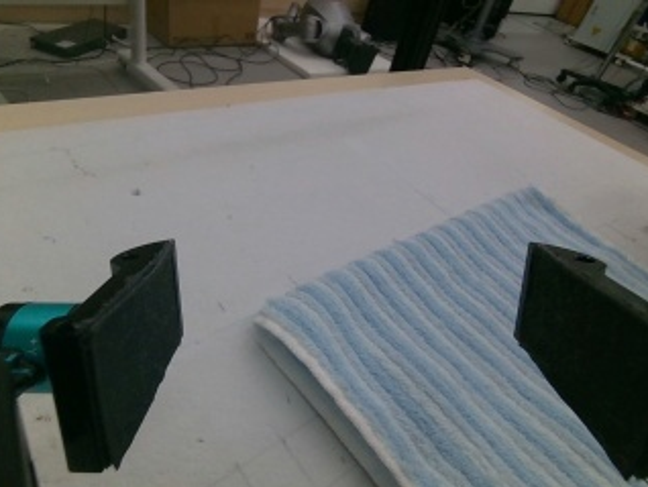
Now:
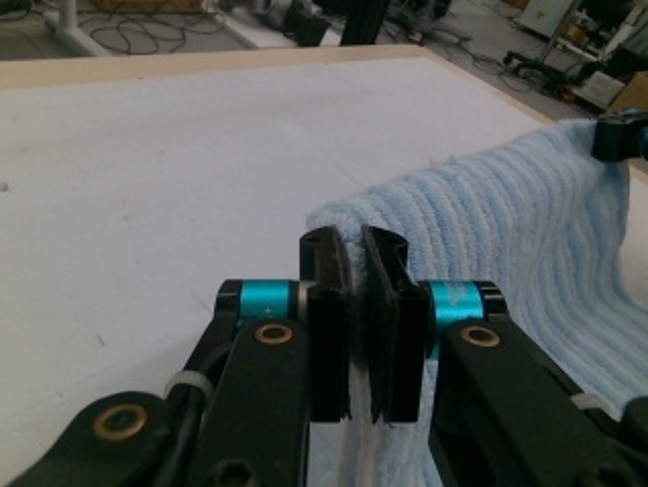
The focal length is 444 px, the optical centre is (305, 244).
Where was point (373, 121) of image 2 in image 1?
[430, 138]
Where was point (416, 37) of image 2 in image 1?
[465, 59]
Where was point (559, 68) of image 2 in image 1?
[618, 84]
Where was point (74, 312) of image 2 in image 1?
[200, 285]
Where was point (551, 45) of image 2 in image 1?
[608, 61]
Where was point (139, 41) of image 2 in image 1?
[200, 73]
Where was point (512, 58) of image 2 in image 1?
[566, 76]
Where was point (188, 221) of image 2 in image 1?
[278, 220]
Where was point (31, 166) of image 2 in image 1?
[154, 176]
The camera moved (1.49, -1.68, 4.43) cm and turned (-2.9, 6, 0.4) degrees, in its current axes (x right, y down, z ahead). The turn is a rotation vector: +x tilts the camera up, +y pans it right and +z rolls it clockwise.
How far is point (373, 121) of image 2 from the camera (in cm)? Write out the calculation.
Same point in image 1: (430, 138)
Lens distortion: small
Without the rotation = (430, 138) rotated by (2.9, -6, -0.4) degrees = (382, 116)
Parallax in x = 382 − 373 = 9 px, too small to triangulate
Estimated depth ≈ 38.0 cm
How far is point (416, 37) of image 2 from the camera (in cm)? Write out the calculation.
Same point in image 1: (465, 59)
Lens distortion: small
Without the rotation = (465, 59) rotated by (2.9, -6, -0.4) degrees = (416, 37)
Parallax in x = 416 − 416 = 0 px, too small to triangulate
Estimated depth ≈ 306.0 cm
